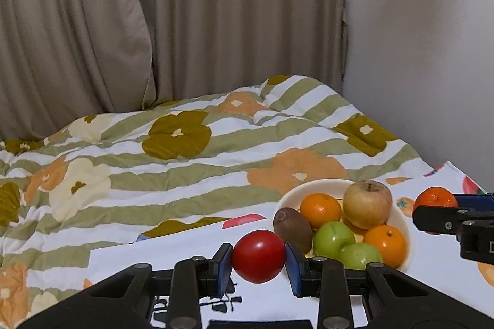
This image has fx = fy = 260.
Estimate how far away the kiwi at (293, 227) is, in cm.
33.1
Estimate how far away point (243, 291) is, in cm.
30.0
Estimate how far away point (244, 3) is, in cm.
101.3
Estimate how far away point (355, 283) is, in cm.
9.5
